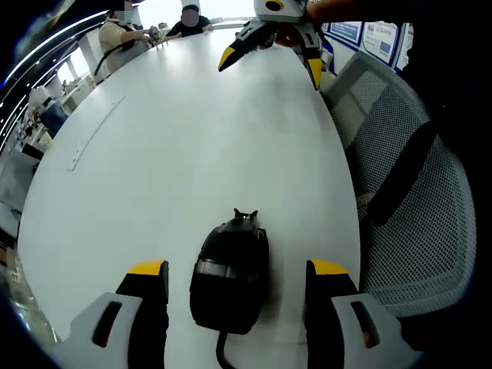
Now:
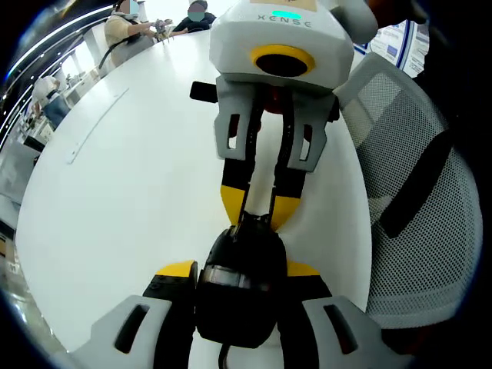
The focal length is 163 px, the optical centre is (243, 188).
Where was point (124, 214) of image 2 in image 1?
[126, 215]
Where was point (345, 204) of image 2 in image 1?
[332, 199]
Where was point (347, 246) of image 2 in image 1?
[334, 239]
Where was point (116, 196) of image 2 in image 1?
[118, 198]
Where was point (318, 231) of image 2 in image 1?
[306, 226]
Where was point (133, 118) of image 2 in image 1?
[131, 124]
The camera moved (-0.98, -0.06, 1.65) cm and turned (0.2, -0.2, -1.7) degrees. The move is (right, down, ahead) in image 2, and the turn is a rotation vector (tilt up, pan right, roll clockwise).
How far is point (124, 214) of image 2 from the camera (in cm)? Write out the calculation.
In image 1: (126, 215)
Lens distortion: too large to triangulate
Depth by eye ≈ 17.0 cm
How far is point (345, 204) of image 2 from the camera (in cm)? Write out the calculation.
In image 1: (332, 199)
Lens distortion: too large to triangulate
Depth by eye ≈ 17.2 cm
